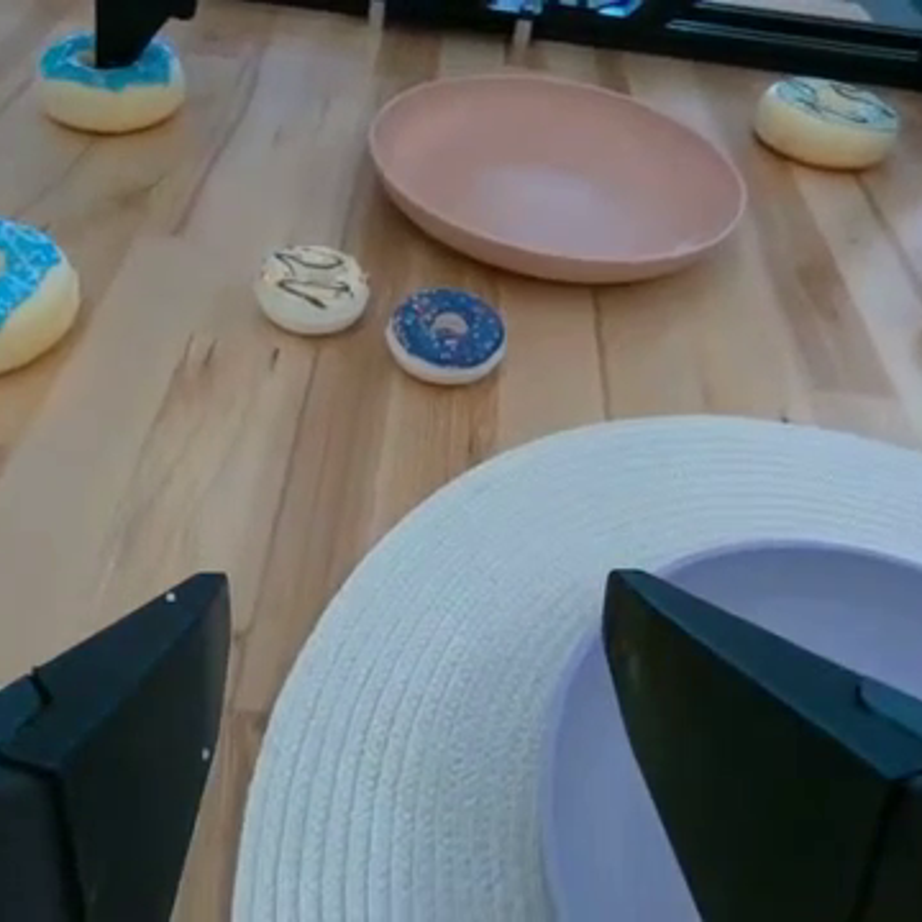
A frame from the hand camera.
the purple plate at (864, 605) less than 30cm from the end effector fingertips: yes
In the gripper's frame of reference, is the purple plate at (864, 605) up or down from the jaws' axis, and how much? 7.3cm down
